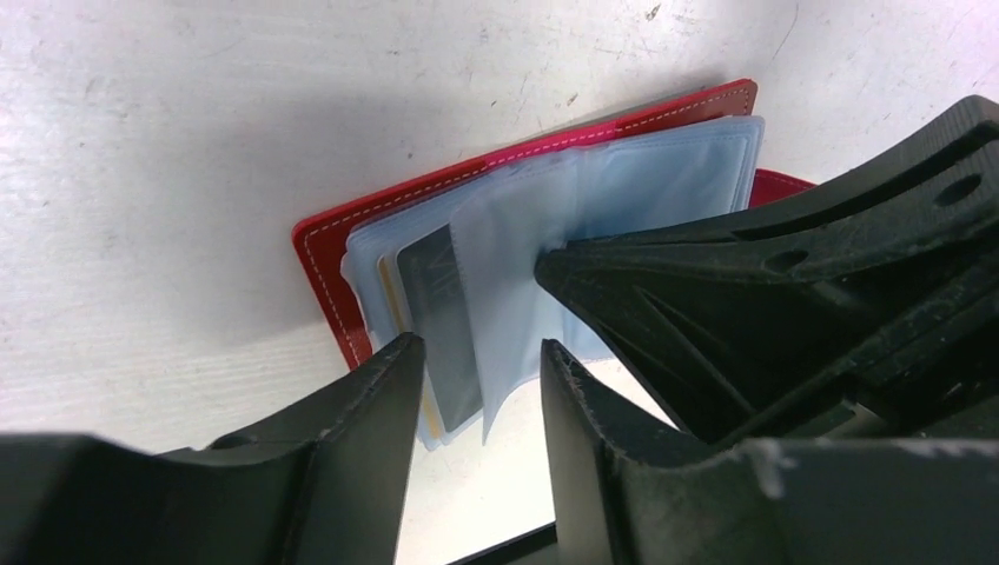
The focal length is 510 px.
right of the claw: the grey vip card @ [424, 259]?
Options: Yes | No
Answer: No
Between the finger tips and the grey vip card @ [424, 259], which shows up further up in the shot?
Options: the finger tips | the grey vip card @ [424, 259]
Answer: the grey vip card @ [424, 259]
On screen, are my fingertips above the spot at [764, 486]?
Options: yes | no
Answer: yes
